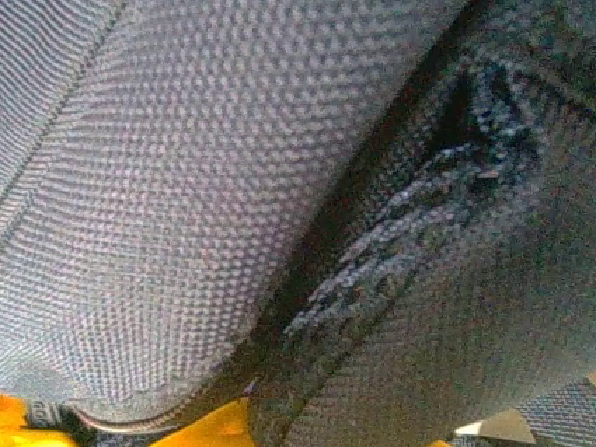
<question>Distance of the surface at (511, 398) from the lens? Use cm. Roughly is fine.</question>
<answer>6</answer>
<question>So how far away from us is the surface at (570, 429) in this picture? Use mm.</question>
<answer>117</answer>
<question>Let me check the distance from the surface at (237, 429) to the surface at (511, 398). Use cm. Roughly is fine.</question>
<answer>4</answer>
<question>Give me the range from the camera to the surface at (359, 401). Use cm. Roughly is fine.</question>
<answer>6</answer>
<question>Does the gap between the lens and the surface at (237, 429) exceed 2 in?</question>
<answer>yep</answer>
